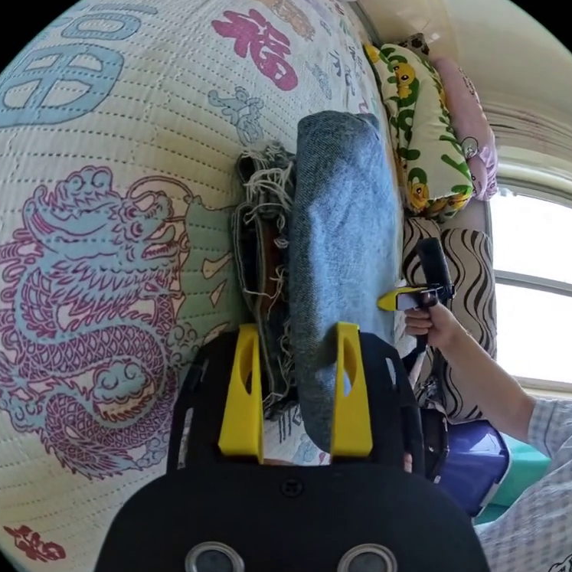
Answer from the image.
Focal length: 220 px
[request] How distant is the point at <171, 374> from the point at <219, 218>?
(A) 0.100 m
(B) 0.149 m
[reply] (A) 0.100 m
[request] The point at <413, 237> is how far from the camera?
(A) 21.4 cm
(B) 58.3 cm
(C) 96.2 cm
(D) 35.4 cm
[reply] (C) 96.2 cm
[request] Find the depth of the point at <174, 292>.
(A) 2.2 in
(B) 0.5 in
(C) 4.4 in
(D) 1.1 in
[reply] (C) 4.4 in
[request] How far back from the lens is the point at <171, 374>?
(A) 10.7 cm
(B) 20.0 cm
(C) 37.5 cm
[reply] (A) 10.7 cm
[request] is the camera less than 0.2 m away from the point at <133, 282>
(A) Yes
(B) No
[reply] (A) Yes
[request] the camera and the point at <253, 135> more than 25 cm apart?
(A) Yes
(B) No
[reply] (B) No
